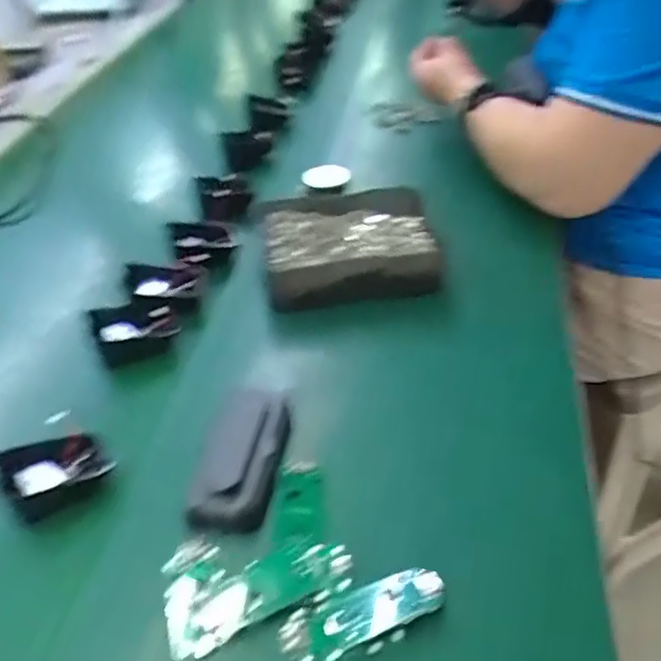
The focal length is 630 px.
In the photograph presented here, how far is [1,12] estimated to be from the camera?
129.8 centimetres

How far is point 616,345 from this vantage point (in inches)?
29.33

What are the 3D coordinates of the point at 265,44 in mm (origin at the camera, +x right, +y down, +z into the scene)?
(-162, -714, 1572)

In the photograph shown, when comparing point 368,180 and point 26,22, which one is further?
point 26,22

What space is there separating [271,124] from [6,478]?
601mm

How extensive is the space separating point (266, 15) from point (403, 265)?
3.815ft

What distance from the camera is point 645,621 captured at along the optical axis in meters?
1.018

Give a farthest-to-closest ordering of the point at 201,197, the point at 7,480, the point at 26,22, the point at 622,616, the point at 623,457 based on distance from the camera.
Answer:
1. the point at 26,22
2. the point at 622,616
3. the point at 623,457
4. the point at 201,197
5. the point at 7,480

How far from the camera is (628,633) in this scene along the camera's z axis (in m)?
1.005

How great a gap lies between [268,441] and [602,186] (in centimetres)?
43.3

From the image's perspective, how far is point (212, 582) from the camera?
1.197 feet

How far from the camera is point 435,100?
78.2cm

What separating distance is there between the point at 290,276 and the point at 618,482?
594mm

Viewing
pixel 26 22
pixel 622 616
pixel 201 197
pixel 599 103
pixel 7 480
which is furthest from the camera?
pixel 26 22

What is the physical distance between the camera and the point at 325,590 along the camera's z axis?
0.355 metres

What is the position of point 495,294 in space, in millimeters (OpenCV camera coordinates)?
(146, -32, 556)

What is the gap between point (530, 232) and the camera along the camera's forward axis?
0.635 m

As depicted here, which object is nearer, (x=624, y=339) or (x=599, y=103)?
(x=599, y=103)

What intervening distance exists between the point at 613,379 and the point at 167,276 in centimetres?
55.4

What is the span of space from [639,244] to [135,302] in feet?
1.686

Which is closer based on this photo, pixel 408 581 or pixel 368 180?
pixel 408 581

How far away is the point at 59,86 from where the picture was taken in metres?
1.156

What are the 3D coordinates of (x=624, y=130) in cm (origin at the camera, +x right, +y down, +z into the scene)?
(26.4, -18.0, 56.4)
